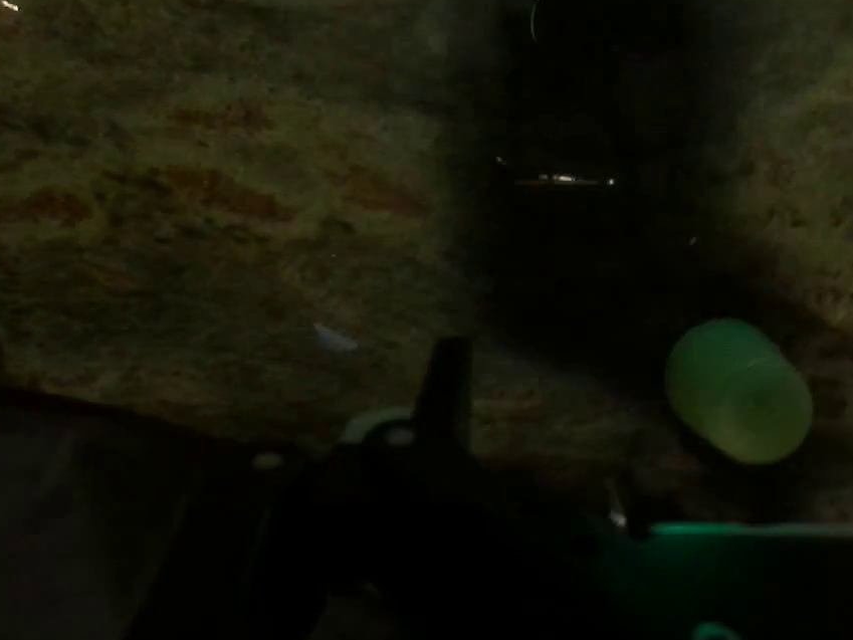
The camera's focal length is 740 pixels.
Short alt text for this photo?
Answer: Dim wrist-camera view of a mottled surface
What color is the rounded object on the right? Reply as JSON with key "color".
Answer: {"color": "green"}
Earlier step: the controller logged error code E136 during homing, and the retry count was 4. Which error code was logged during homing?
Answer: E136
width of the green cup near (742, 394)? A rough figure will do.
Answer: The width of the green cup near (742, 394) is 68 millimeters.
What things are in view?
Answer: green rounded object, mottled stone-like surface, dark gripper parts, small pale scrap
